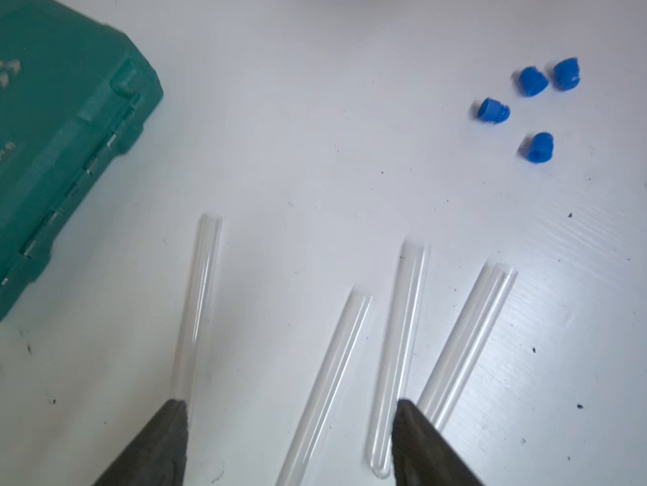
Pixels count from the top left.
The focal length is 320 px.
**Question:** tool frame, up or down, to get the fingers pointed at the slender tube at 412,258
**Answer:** down

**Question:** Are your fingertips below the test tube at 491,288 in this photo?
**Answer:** yes

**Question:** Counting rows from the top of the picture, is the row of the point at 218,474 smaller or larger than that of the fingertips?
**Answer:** larger

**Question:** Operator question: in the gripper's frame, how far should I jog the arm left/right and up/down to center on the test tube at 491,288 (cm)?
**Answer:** 14.8 cm to the right; 5.0 cm down

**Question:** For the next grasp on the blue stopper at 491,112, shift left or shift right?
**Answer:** right

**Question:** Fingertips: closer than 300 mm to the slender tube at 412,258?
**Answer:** yes

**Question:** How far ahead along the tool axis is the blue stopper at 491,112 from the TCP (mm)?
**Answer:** 213 mm

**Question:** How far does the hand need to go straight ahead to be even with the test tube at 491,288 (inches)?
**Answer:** 5.1 in

